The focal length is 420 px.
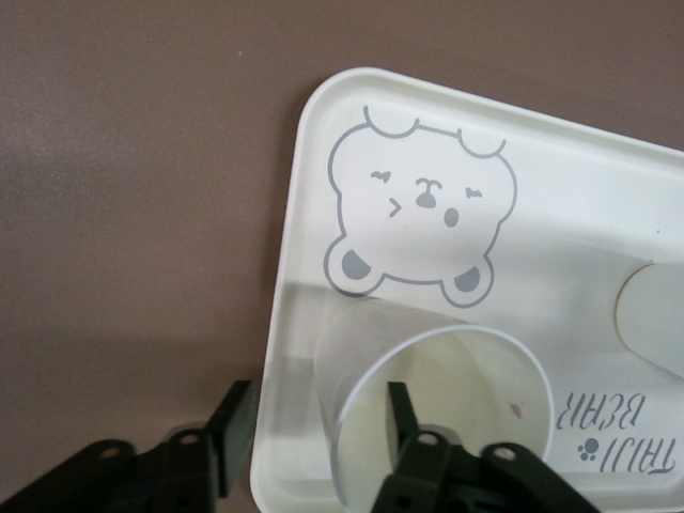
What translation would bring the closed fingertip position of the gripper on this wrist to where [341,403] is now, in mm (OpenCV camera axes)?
(9, -18, -37)

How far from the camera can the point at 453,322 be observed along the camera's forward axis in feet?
0.534

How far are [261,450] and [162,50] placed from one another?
0.598 ft

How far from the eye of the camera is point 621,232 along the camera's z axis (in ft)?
0.791

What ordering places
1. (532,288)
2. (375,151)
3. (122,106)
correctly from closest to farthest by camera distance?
(122,106) → (375,151) → (532,288)

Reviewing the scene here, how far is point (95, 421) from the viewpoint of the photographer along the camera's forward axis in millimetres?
181

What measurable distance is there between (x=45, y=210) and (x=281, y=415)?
0.135 meters

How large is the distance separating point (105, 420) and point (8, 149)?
119 mm

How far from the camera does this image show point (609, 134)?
220 mm

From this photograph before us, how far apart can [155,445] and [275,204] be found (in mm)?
124

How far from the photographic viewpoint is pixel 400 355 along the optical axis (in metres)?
0.211

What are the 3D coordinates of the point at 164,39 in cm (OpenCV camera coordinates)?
(-7.6, -9.3, 17.1)

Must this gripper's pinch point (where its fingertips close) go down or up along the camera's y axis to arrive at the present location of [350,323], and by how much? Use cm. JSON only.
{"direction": "up", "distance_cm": 3.5}

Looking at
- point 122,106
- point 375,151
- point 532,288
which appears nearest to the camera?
point 122,106

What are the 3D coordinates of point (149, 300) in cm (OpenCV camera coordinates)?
(-8.6, 1.7, 18.1)

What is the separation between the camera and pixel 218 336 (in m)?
0.191

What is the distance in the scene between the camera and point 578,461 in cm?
25.4

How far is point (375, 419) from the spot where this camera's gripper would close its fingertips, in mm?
51

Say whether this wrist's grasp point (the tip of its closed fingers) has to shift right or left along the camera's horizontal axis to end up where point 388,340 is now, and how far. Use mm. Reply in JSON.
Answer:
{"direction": "right", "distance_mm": 25}

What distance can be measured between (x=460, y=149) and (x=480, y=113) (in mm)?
20

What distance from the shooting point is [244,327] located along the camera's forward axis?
194 millimetres

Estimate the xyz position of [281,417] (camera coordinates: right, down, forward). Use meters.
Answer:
(-0.031, 0.075, 0.198)

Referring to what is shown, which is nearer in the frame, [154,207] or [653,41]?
[154,207]

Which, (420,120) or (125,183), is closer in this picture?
(125,183)

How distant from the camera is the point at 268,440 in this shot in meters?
0.197

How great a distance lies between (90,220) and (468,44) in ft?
0.640

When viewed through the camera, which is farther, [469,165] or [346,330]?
[469,165]
